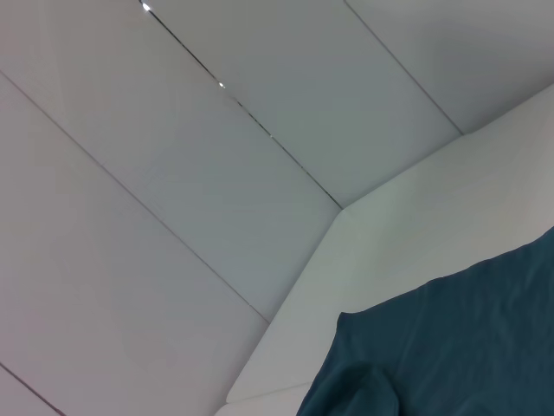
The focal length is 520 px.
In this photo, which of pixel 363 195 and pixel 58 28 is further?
pixel 363 195

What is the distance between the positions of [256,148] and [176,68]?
0.27 metres

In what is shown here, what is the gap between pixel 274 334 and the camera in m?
1.04

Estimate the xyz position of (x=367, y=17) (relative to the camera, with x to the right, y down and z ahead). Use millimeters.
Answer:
(167, -376, 1030)

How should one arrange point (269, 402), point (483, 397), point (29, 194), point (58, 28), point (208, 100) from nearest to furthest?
point (483, 397) → point (269, 402) → point (29, 194) → point (58, 28) → point (208, 100)

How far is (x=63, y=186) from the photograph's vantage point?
102.3 cm

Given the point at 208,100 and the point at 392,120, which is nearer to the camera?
the point at 392,120

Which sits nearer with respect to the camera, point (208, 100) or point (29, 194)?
point (29, 194)

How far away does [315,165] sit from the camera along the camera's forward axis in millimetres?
1339

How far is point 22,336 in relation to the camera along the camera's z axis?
87.2 centimetres

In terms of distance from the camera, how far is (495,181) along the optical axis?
792mm

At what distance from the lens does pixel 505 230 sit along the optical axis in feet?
2.17

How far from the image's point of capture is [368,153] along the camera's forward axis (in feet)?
4.02

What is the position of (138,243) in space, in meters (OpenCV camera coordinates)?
(-0.289, 0.066, 1.059)

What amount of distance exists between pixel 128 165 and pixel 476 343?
0.82 m

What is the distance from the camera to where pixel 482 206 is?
761 millimetres

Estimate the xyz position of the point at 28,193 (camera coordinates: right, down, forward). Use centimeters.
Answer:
(-46.7, -3.1, 97.9)

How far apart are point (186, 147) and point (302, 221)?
337mm

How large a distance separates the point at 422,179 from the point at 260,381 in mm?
501

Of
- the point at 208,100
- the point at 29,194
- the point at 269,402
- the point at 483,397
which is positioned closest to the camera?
the point at 483,397

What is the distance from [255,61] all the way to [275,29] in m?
0.11

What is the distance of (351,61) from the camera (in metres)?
1.11

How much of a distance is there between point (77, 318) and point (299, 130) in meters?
0.67
